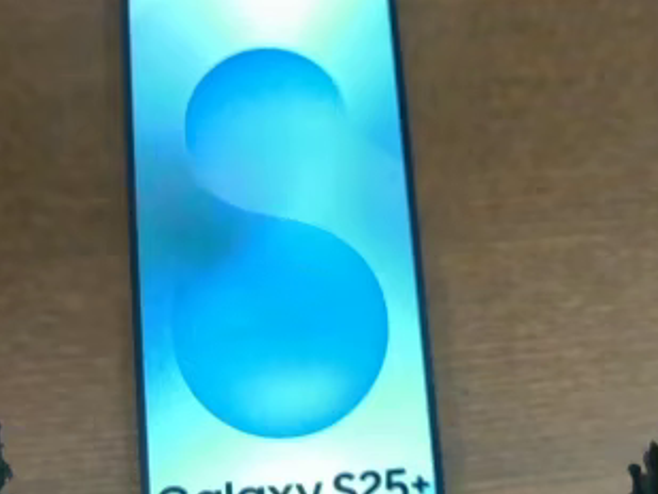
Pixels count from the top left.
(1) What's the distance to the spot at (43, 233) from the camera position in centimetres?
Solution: ~19.8 cm.
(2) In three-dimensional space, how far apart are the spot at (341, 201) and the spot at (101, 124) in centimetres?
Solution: ~7.5 cm.
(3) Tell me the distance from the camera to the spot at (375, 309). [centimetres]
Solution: ~18.4 cm.
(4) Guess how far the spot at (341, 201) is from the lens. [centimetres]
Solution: ~18.9 cm.
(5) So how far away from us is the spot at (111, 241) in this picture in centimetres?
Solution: ~19.7 cm.
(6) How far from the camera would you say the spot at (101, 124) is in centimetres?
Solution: ~20.1 cm.
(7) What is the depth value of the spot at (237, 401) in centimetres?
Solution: ~18.2 cm.
